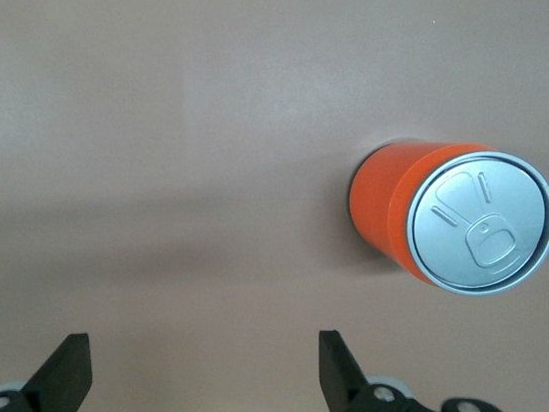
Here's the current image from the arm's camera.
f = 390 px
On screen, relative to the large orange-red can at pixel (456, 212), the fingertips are lower.
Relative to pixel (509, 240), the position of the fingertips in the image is lower.
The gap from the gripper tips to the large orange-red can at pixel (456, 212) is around 0.378 m.
